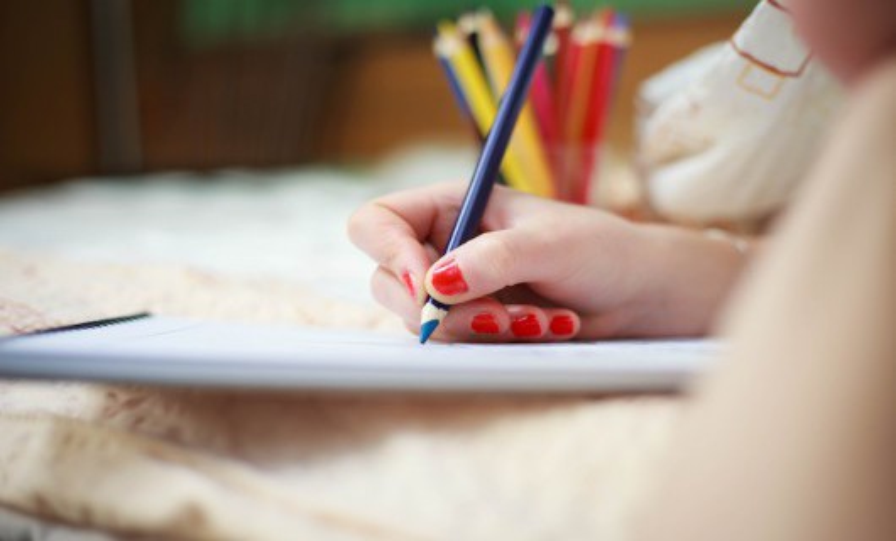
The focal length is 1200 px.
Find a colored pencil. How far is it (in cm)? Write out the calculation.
Location: (594, 110)
Opposite edges: (580, 203), (611, 10)
Size in the image = √((611 - 580)² + (203 - 10)²) = 195 px
True size ≈ 13.0 cm
Distance = focal length · true size / size in the image = 1200 · 13.0 / 195 = 80.0 cm
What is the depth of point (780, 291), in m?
0.339
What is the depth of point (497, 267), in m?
0.481
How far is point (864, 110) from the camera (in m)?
0.341
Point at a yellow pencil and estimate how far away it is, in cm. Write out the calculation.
Location: (526, 119)
Opposite edges: (480, 12), (548, 196)
Size in the image = √((548 - 480)² + (196 - 12)²) = 196 px
True size ≈ 12.0 cm
Distance = focal length · true size / size in the image = 1200 · 12.0 / 196 = 73.5 cm
